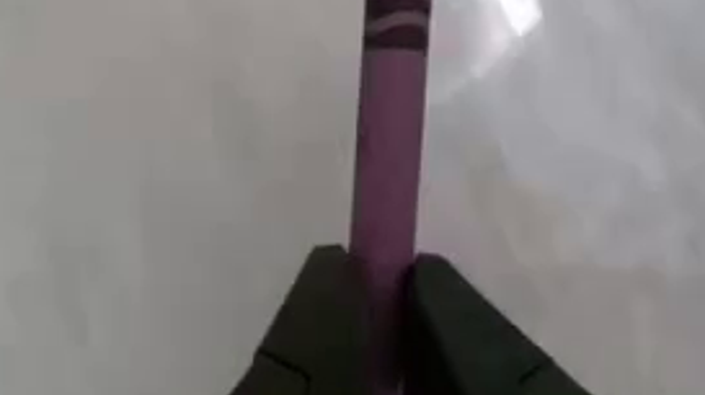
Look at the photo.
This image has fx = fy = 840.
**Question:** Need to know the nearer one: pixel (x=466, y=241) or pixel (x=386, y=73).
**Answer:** pixel (x=386, y=73)

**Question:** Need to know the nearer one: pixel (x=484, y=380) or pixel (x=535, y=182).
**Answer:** pixel (x=484, y=380)

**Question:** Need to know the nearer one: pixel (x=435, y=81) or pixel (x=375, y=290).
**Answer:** pixel (x=375, y=290)

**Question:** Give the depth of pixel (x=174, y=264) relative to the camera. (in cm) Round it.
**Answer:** 14

